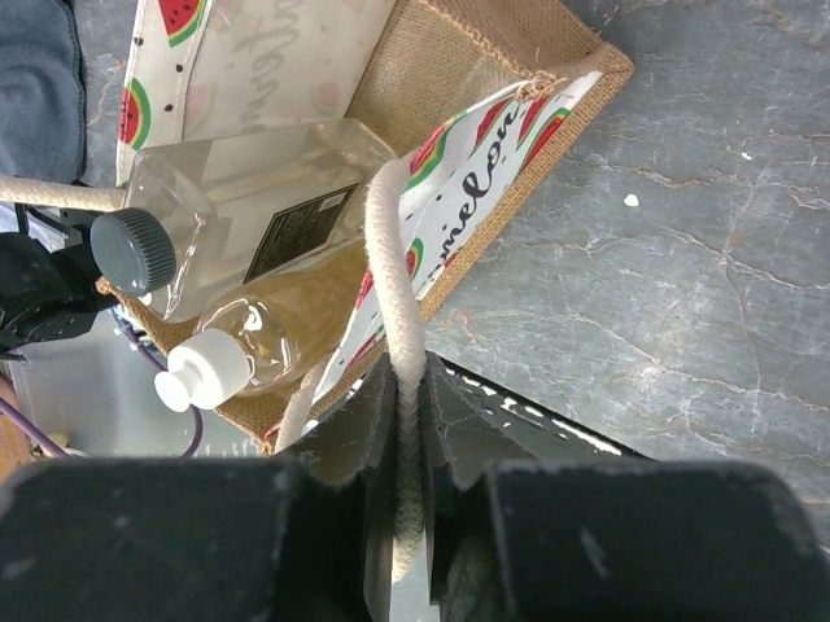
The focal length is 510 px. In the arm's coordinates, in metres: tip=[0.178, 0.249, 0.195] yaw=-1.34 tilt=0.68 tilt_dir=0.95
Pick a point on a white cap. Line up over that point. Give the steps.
White cap: at (208, 368)
Where the gripper would land: (555, 235)
Gap right in the image ≈ -0.096 m
Gap up in the image ≈ -0.027 m
Image right, in the arm's axes = (cos(yaw), sin(yaw)) = (cos(-1.34), sin(-1.34)) = (0.229, -0.973)
Image up, in the arm's axes = (-sin(yaw), cos(yaw)) = (0.973, 0.229)
Move = gap right × image right + gap up × image up = -0.096 × (0.229, -0.973) + (-0.027) × (0.973, 0.229) = (-0.048, 0.087) m
Target = tip + move = (0.178, 0.249) + (-0.048, 0.087) = (0.130, 0.336) m
Distance to move = √((-0.048)² + 0.087²) = 0.099 m
Lined up before moving (within 0.02 m)? 0.099 ≥ 0.02, so no
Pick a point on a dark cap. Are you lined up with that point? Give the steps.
Dark cap: at (135, 252)
Where the gripper would land: (555, 235)
Gap right in the image ≈ -0.121 m
Gap up in the image ≈ 0.020 m (as if seen from straight overhead; perspective puts the point's pixel below the landing spot)
Image right, in the arm's axes = (cos(yaw), sin(yaw)) = (cos(-1.34), sin(-1.34)) = (0.229, -0.973)
Image up, in the arm's axes = (-sin(yaw), cos(yaw)) = (0.973, 0.229)
Move = gap right × image right + gap up × image up = -0.121 × (0.229, -0.973) + 0.020 × (0.973, 0.229) = (-0.008, 0.122) m
Target = tip + move = (0.178, 0.249) + (-0.008, 0.122) = (0.170, 0.371) m
Distance to move = √((-0.008)² + 0.122²) = 0.122 m
Lined up (within 0.02 m)? 0.122 ≥ 0.02, so no
